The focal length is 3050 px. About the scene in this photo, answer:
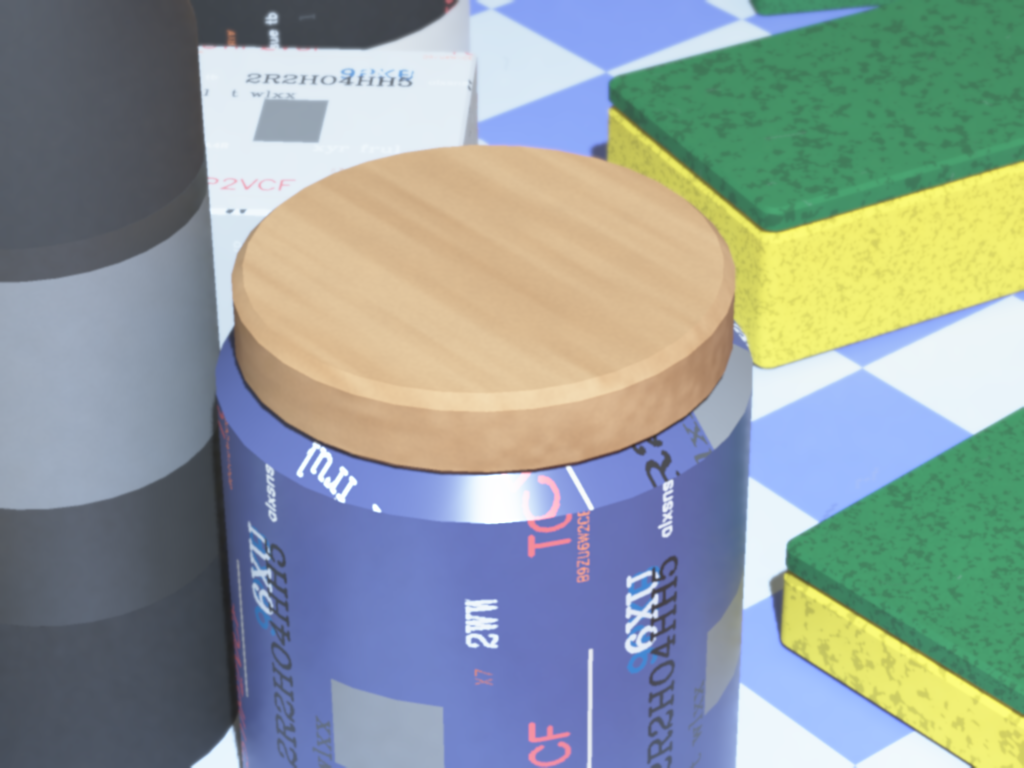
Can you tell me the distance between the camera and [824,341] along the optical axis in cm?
66.3

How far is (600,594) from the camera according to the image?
1.568ft

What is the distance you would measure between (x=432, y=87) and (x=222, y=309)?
0.219ft

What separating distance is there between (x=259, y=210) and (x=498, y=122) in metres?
0.19

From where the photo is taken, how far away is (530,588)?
47.3 centimetres

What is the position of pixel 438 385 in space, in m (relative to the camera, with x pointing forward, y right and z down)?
(0.461, -0.011, 0.000)

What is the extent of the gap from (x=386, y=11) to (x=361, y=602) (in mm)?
252

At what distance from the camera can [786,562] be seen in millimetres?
569

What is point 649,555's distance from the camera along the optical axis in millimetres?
479

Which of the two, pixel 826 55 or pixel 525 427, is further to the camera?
pixel 826 55

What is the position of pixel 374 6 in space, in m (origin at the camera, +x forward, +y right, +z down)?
(0.698, -0.031, -0.086)

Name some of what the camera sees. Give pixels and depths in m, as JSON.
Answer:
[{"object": "jar", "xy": [486, 469], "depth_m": 0.464}]

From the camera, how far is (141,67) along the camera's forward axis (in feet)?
1.57

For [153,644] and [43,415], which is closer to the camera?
[43,415]

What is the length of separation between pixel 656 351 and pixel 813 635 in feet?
0.39

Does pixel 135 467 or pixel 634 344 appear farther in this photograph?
pixel 135 467

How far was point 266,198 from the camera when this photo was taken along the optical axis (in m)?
0.58

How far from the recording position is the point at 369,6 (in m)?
0.70
